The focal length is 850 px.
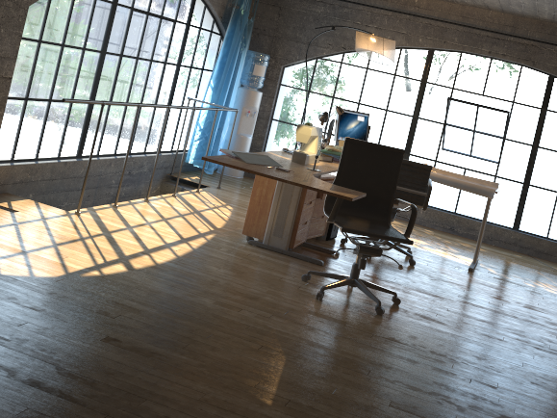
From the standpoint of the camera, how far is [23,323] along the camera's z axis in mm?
3956

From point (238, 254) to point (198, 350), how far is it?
2088 millimetres

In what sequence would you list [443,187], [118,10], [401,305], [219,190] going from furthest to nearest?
[118,10] → [443,187] → [219,190] → [401,305]

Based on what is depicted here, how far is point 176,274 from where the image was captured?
533 cm

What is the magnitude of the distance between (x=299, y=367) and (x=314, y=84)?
104 feet

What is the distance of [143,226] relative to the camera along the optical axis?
251 inches

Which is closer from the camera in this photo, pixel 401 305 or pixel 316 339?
pixel 316 339

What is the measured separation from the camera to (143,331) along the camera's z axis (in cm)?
420

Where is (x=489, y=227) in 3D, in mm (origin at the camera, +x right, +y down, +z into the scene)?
(2315, 204, 9380)

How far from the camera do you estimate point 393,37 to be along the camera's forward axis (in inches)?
374

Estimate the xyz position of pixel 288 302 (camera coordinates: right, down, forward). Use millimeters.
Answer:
(61, 556, 5267)

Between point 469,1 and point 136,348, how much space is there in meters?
6.19

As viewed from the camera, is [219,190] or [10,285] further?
[219,190]

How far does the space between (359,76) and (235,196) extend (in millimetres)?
17424

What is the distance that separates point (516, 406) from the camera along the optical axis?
4.37 m

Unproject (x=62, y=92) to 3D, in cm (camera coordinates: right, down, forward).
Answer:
(-836, -447, 3285)

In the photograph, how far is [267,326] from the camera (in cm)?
473

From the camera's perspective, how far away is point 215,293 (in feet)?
16.8

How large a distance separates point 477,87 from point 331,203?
17734 millimetres

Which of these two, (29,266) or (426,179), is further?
(426,179)

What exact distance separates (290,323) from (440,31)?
5452mm

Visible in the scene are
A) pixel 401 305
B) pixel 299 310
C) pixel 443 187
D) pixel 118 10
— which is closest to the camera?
pixel 299 310

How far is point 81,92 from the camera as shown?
3265 centimetres
